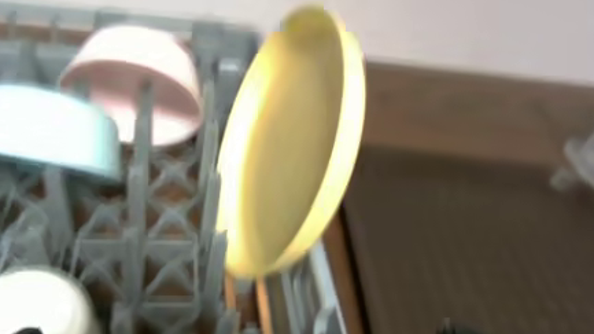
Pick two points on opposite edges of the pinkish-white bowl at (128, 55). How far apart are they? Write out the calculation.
Actual size ≈ 11.9 cm
Opposite edges: (90, 36), (195, 131)
Size in pixels = √((195 - 90)² + (131 - 36)²) = 142 px
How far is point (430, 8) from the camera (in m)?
0.610
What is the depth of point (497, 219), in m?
0.448
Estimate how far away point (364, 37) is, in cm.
63.4
